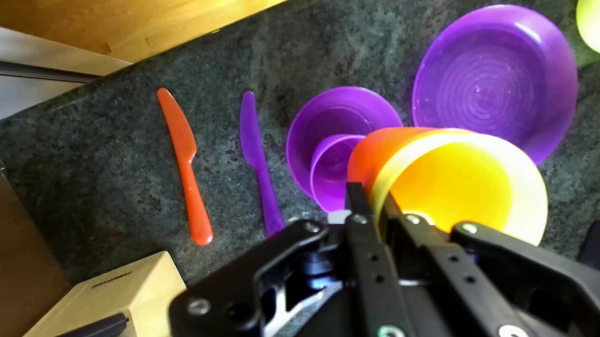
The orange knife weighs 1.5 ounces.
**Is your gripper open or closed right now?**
Closed on a cup's rim

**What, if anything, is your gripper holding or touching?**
An orange and yellow cup

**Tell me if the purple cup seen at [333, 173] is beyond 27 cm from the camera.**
yes

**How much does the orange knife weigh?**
The orange knife weighs 1.5 ounces.

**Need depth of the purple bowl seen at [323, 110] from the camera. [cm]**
37

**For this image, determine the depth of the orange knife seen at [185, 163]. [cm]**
37

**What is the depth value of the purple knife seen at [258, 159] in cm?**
37

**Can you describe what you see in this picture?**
A black gripper holds an orange and yellow cup over a dark speckled countertop with purple dishes, an orange knife and a purple knife on it.

